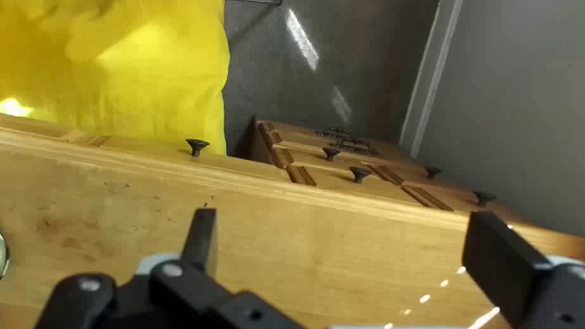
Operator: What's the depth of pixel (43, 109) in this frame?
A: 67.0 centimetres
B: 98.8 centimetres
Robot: A
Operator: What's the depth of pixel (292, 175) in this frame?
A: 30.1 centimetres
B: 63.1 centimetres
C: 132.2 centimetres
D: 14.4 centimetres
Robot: B
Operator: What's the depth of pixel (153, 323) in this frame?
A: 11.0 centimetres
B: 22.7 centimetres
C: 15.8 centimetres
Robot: A
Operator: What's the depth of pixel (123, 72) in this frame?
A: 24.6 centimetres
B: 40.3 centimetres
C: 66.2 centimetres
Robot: C
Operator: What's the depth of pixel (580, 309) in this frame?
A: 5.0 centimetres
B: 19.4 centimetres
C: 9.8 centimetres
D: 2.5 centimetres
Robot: C
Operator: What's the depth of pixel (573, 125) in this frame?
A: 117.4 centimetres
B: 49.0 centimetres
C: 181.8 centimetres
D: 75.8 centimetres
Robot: D
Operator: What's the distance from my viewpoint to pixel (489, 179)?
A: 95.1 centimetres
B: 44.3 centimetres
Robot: A
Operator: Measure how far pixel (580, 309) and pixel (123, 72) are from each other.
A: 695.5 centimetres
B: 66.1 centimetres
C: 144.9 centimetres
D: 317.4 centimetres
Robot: B
